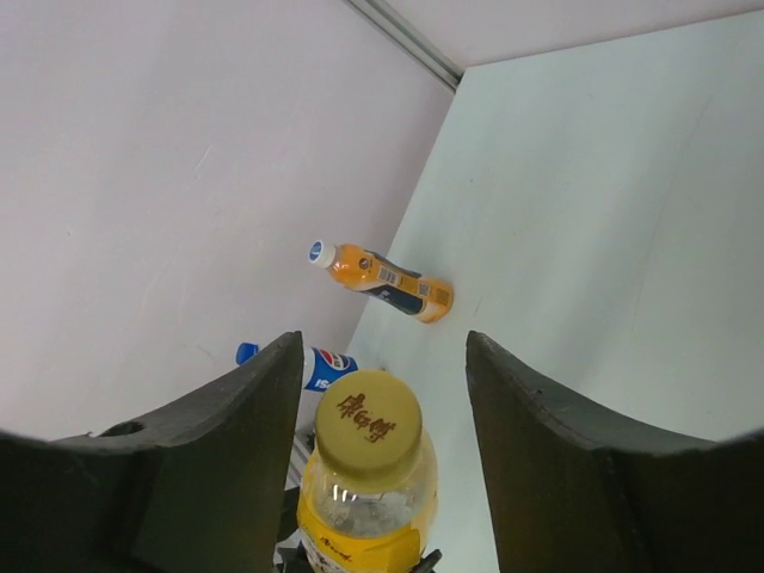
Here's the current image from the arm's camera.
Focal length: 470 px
If a depth image from this camera shows near things brighter, would the yellow cap at column 370, row 414 appear brighter than the tall yellow-orange bottle at column 359, row 269?
Answer: yes
Suppose one were moved onto the camera's line of sight to the other, both keeping their distances. Which of the tall yellow-orange bottle at column 359, row 269 or the yellow cap at column 370, row 414 would be blocked?
Answer: the tall yellow-orange bottle
Sweeping your gaze up the frame from its lower edge, which would you notice first, the tall yellow bottle at column 367, row 506 or the white cap at column 322, row 256?
Answer: the tall yellow bottle
